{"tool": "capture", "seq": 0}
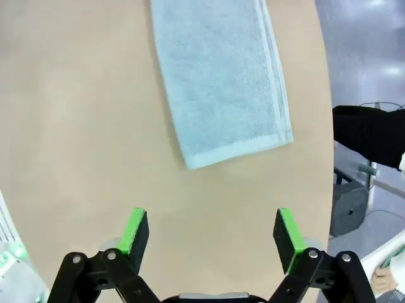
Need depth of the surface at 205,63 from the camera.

301mm

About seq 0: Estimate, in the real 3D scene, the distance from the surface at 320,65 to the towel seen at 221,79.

181mm

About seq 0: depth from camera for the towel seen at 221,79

309mm

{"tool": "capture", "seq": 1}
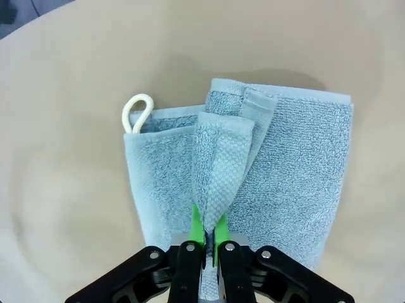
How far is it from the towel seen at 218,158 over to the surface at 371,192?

186mm

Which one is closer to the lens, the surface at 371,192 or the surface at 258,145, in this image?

The surface at 258,145

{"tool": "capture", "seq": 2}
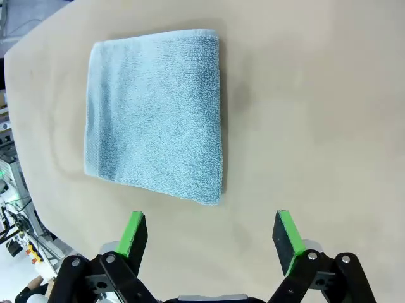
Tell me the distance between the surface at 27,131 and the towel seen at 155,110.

453mm

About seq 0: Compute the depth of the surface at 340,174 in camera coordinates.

1275mm

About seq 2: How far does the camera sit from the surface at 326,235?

217mm

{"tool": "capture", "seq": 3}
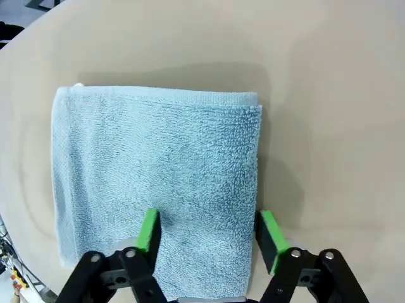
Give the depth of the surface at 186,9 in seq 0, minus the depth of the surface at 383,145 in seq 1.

104mm

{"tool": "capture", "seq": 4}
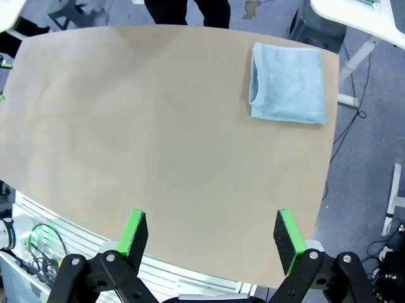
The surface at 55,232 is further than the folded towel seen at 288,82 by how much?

259mm

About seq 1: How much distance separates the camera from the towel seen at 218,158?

127mm

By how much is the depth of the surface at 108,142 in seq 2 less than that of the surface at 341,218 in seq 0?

706mm

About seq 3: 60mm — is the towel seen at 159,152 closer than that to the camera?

No

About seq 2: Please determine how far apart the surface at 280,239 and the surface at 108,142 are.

259mm

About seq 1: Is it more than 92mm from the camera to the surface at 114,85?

Yes

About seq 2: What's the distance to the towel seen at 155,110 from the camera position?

257mm

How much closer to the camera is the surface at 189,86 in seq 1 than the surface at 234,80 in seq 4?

354mm

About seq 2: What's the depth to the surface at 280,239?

117mm

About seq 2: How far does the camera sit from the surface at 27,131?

468mm

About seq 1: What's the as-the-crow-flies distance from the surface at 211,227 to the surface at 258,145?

57mm

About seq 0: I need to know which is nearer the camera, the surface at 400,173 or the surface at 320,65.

The surface at 320,65

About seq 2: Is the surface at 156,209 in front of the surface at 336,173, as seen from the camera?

No

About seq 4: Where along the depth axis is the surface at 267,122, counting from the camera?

497mm

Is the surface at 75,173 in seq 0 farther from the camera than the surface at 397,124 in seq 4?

No

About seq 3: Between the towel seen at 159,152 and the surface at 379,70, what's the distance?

136mm

